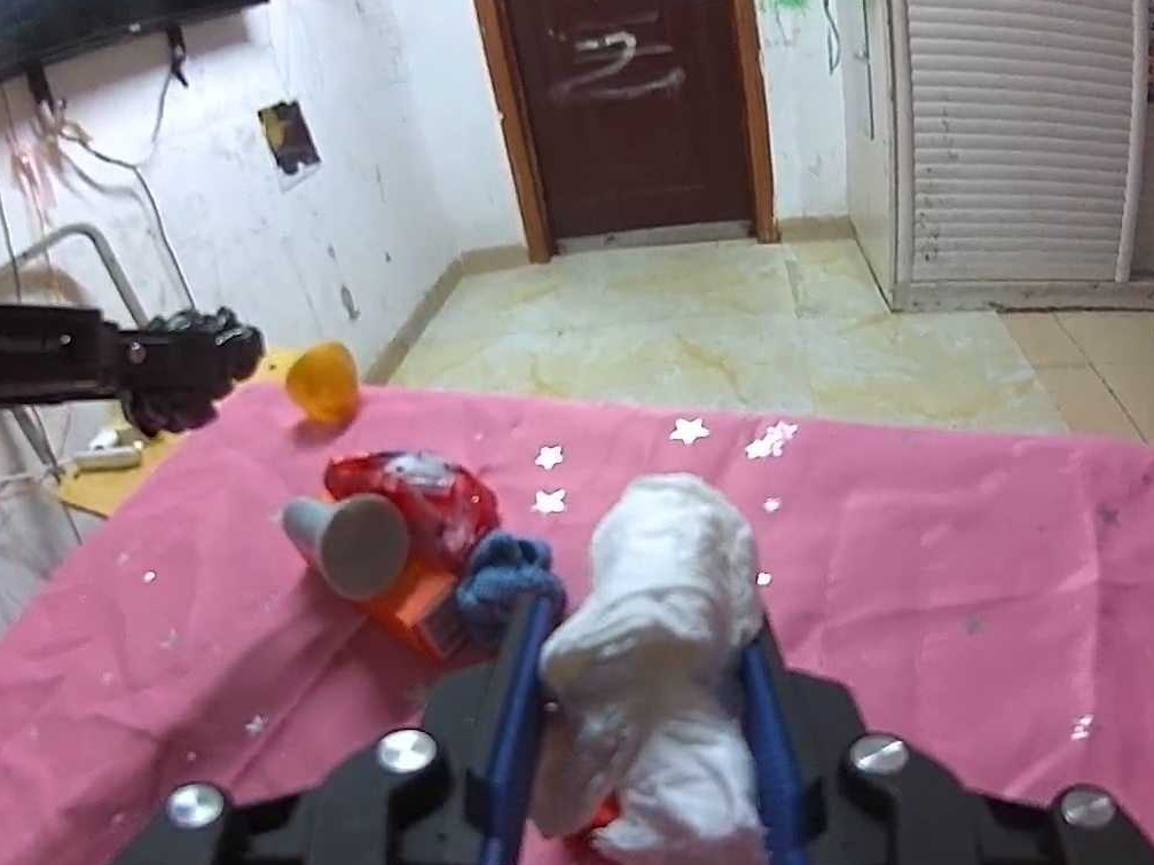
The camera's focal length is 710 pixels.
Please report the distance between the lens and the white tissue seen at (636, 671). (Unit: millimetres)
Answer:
98 mm.
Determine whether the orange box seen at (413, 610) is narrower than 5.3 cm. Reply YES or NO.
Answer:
YES.
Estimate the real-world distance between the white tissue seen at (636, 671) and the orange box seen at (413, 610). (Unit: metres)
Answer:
0.136 m.
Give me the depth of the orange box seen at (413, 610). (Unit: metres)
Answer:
0.213 m.
